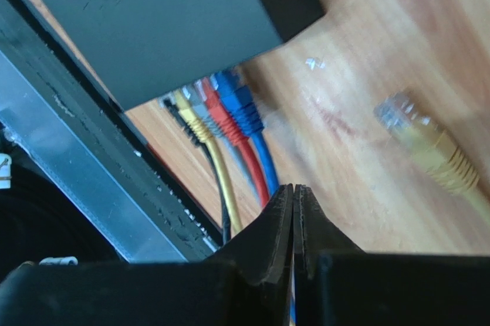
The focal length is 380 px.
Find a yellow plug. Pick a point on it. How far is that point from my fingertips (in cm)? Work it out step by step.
Where the fingertips would meet: pixel (292, 193), depth ≈ 14.9 cm
Yellow plug: pixel (424, 138), depth ≈ 13.0 cm
Ahead = object depth - fingertip depth = 13.0 - 14.9 = -1.9 cm
Right of the fingertips ≈ 4.6 cm
Down from the fingertips ≈ -2.1 cm
Total distance = √(ahead² + right² + down²) = √((-1.9)² + 4.6² + (-2.1)²) = 5.4 cm
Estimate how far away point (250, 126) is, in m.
0.177
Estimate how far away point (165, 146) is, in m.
0.301
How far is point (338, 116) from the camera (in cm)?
16.1
